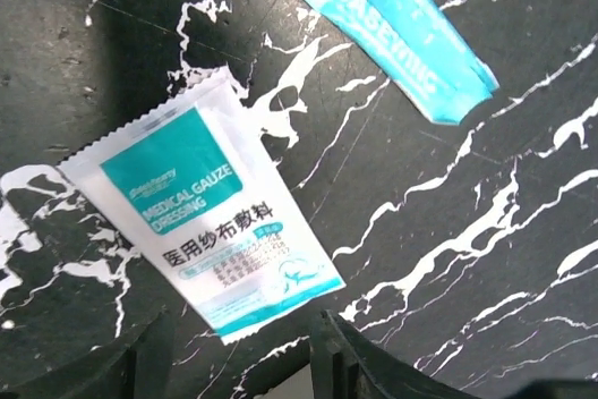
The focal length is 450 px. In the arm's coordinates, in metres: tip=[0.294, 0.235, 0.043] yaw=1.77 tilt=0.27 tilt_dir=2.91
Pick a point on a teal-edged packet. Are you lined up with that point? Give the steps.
Teal-edged packet: at (399, 27)
Where the gripper would land: (234, 262)
Gap right in the image ~ 0.048 m
Gap up in the image ~ 0.082 m
Image right, in the arm's axes = (cos(yaw), sin(yaw)) = (cos(1.77), sin(1.77)) = (-0.198, 0.980)
Image up, in the arm's axes = (-sin(yaw), cos(yaw)) = (-0.980, -0.198)
Move = gap right * image right + gap up * image up = 0.048 * (-0.198, 0.980) + 0.082 * (-0.980, -0.198) = (-0.090, 0.031) m
New position = tip + move = (0.294, 0.235) + (-0.090, 0.031) = (0.204, 0.266) m
Length of the move = sqrt((-0.090)**2 + 0.031**2) = 0.095 m
Lined up (within 0.02 m)? 0.095 >= 0.02, so no
